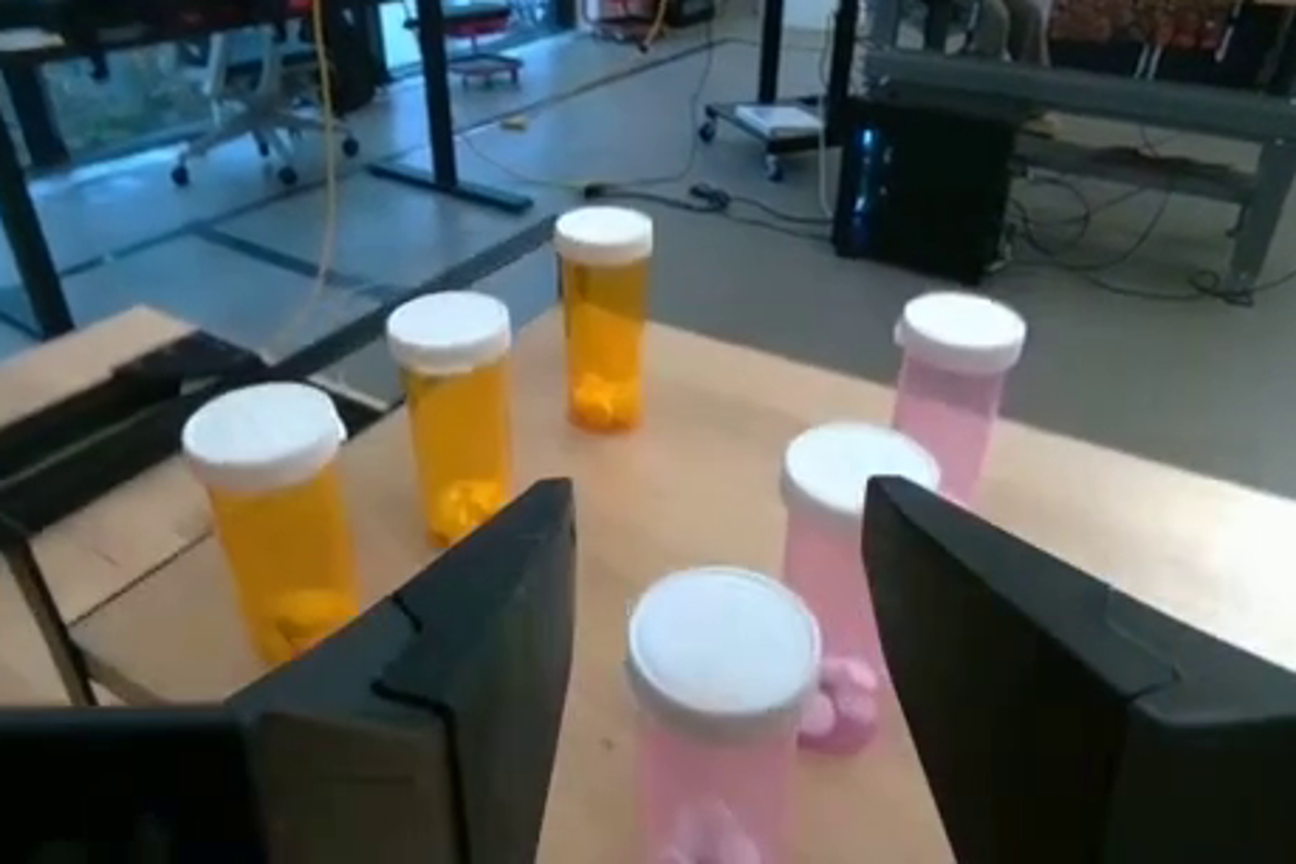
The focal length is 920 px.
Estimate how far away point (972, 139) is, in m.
2.481
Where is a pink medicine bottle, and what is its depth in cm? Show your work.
Location: (958, 331)
Edges: (898, 376), (998, 408)
Apparent span = √((998 - 898)² + (408 - 376)²) = 105 px
Actual span ≈ 2.3 cm
Depth = focal length × actual span / apparent span = 920 × 2.3 / 105 = 20.2 cm
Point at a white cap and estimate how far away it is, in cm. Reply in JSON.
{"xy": [264, 436], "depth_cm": 16.1}
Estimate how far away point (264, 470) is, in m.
0.158
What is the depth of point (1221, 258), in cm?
275.6
